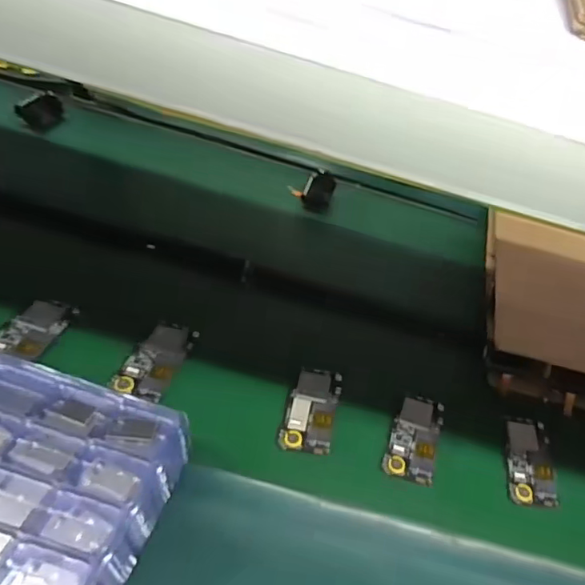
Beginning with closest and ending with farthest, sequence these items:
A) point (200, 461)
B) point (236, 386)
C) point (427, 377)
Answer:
point (200, 461) < point (236, 386) < point (427, 377)

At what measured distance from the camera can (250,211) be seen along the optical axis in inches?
39.56

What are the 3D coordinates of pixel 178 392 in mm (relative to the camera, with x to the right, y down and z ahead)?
(-130, 124, 666)

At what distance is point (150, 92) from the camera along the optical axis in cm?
52.6

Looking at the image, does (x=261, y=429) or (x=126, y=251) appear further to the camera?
(x=126, y=251)

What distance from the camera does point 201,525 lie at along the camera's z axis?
0.539 metres

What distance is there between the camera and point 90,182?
116.6cm

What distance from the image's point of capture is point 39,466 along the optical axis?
1.719ft

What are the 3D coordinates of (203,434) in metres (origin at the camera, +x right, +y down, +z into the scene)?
(-0.096, 0.166, 0.627)

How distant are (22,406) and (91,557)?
0.565 ft

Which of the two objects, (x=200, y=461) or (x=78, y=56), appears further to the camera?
(x=200, y=461)

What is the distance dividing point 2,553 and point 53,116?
2.727ft

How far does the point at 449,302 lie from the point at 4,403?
0.702 meters

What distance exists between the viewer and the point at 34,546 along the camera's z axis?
1.558 feet

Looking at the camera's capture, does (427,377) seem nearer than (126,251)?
Yes

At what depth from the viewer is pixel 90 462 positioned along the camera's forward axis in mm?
529

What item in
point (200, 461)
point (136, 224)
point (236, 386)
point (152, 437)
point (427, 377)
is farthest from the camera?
point (136, 224)

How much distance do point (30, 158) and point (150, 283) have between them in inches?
15.34

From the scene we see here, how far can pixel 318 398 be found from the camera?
0.683m

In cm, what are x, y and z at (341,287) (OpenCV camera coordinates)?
(10.0, -0.6, 98.8)

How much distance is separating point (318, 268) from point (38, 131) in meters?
0.561

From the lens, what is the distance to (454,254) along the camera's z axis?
0.952 metres

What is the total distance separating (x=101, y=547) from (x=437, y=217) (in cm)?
74.4
